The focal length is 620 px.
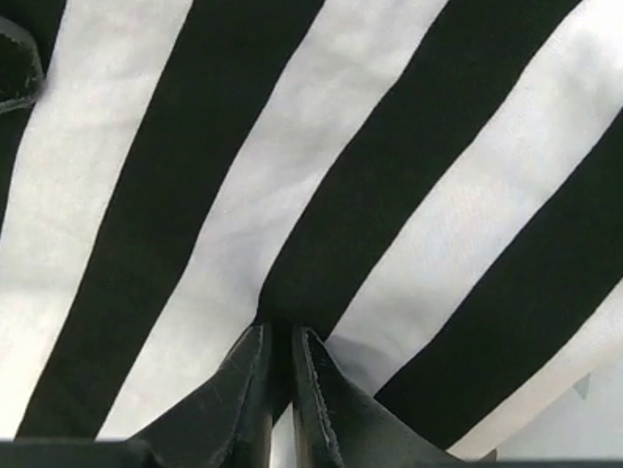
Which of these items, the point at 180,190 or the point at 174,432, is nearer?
the point at 174,432

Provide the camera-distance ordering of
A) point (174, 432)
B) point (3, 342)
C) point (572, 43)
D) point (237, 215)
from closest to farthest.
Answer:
point (174, 432) < point (572, 43) < point (237, 215) < point (3, 342)

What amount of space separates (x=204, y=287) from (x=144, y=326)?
0.070ft

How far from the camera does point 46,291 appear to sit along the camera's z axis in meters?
0.160

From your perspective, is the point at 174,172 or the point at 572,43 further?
the point at 174,172

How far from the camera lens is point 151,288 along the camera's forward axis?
152mm

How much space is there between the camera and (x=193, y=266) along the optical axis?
0.147 metres

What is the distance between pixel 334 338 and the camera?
141 mm

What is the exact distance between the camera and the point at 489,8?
0.122 m

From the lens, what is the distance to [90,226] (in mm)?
152

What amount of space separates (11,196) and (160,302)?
0.154 feet

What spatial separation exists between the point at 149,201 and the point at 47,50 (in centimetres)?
4.2

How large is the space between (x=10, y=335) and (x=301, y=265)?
0.089 m

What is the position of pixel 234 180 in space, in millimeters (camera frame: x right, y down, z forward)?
(-18, -12, 140)

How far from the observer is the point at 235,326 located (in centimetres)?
14.9

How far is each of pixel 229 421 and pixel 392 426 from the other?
0.023 m

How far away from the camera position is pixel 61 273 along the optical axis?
157 millimetres

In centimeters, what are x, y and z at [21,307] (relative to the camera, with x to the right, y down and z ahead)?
(-7.9, 2.0, 16.3)

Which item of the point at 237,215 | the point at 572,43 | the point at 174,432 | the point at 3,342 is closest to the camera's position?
the point at 174,432

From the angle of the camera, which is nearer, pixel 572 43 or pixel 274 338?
pixel 572 43

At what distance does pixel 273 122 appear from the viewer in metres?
0.135

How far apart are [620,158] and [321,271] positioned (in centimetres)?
6.4

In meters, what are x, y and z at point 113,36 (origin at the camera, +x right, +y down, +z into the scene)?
(-0.044, -0.044, 0.138)
